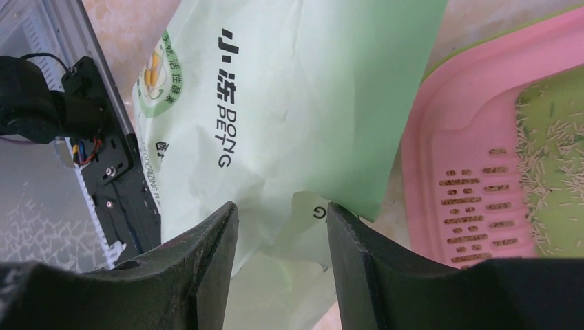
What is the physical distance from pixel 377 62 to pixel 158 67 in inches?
4.33

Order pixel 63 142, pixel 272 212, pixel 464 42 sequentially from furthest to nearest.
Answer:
pixel 63 142 > pixel 464 42 > pixel 272 212

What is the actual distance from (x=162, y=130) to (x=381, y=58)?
0.121 m

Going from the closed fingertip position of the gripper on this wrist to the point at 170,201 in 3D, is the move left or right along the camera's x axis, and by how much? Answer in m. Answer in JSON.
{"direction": "left", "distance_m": 0.062}

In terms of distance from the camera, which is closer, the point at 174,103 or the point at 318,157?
the point at 318,157

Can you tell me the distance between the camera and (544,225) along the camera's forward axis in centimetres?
25.7

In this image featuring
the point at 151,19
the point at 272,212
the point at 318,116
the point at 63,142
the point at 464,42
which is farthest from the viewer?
the point at 63,142

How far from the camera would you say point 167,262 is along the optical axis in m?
0.076

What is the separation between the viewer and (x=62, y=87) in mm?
484

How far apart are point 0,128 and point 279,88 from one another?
0.379 metres

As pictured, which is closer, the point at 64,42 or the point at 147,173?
the point at 147,173

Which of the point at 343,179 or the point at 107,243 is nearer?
the point at 343,179

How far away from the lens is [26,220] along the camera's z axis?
1.692 feet

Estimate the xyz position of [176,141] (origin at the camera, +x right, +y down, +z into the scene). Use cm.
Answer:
(-6.4, -1.4, 16.4)

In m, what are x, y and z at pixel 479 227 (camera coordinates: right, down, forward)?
(0.125, 0.041, 0.197)

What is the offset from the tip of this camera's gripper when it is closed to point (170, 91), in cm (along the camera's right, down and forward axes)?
(-5.9, -6.0, 0.5)

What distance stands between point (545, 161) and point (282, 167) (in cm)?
25.7

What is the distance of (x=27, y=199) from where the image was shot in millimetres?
516

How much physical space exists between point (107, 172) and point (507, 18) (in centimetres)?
51.7

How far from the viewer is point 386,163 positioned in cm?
11.6

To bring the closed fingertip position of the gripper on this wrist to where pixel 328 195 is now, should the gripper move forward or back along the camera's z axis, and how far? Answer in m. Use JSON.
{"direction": "back", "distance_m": 0.023}

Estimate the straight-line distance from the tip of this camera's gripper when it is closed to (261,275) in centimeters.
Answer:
3.8

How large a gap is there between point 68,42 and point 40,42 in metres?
0.070

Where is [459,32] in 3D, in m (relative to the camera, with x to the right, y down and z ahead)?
(0.162, -0.131, 0.286)

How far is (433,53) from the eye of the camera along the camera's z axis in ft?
0.968

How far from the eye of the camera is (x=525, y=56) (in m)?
0.177

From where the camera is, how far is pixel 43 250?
49.9 centimetres
